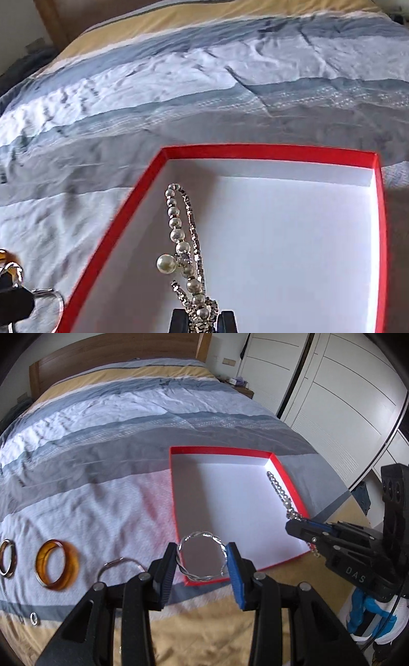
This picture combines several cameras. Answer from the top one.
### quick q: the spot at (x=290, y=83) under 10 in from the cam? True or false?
false

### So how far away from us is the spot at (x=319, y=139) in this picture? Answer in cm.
approximately 32.4 cm

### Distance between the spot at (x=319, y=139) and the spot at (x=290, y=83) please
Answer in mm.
approximately 188 mm

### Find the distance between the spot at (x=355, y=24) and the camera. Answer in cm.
approximately 82.4 cm

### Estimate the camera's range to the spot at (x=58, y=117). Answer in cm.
approximately 66.4 cm

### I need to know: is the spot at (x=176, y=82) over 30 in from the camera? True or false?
false

